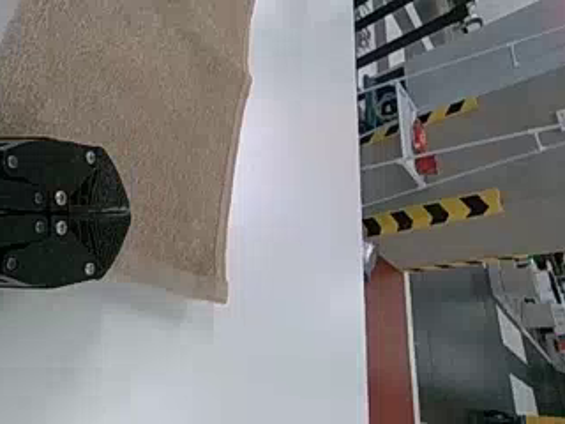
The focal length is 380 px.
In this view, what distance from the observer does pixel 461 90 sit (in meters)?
2.324

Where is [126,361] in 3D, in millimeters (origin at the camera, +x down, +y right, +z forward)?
(82, -86, 205)

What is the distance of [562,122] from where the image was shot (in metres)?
1.868

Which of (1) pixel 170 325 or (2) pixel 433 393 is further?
(2) pixel 433 393

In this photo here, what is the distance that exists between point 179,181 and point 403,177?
2202mm

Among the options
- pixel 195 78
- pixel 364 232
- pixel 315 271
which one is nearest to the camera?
pixel 195 78

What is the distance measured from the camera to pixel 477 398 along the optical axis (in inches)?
154.26

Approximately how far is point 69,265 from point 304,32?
451 mm

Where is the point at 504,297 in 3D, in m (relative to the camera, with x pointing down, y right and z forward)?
(1.339, 3.452, 6.205)

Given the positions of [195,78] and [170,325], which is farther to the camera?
[195,78]

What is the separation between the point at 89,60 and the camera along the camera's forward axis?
215mm

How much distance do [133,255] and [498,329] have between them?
6541 mm

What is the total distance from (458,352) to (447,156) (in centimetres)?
238.2

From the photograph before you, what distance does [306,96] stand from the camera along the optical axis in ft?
1.527

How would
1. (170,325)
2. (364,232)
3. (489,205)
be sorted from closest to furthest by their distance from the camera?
(170,325) < (489,205) < (364,232)

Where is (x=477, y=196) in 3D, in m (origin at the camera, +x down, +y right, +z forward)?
(-0.077, 0.991, 2.018)

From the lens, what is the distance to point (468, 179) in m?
2.081

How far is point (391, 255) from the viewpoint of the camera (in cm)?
266.5

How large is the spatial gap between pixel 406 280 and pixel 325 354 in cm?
283.1

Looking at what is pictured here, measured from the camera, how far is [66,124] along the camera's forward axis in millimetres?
197

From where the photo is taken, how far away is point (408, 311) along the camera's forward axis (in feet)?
9.621

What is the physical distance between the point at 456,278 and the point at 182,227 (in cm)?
461.6

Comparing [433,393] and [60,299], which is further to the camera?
[433,393]
